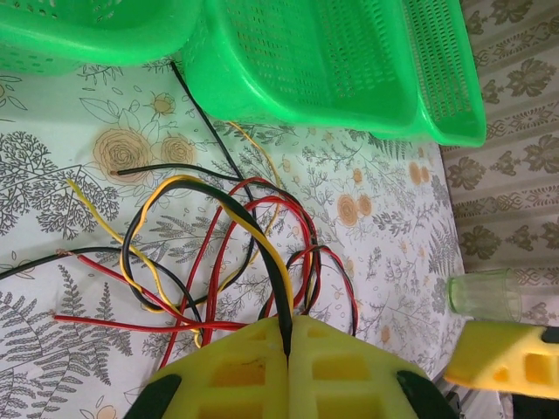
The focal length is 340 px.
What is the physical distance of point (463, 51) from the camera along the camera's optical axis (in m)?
0.559

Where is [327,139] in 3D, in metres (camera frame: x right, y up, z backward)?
(0.054, 0.085, -0.408)

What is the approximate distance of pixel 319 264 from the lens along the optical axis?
13.64 inches

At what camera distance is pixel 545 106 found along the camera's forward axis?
58.9 cm

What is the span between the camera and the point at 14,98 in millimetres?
198

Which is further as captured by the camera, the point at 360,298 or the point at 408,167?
the point at 408,167

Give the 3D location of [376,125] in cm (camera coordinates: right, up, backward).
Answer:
(8.0, 7.3, -29.1)

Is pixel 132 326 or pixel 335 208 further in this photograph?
pixel 335 208

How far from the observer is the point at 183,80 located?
280 millimetres

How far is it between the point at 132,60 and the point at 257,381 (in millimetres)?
145

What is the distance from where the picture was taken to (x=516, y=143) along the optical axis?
2.035ft

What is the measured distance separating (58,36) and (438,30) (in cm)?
62.2

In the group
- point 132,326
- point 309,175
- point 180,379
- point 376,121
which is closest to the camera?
point 180,379

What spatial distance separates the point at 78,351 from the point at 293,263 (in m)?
0.191

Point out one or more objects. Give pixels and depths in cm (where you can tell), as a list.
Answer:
- thin flexible cables (253, 227)
- white floral-print tablecloth (52, 175): 20.5 cm

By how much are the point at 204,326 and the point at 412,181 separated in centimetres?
43.1

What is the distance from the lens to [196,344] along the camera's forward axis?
0.815ft

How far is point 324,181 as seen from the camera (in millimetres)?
390
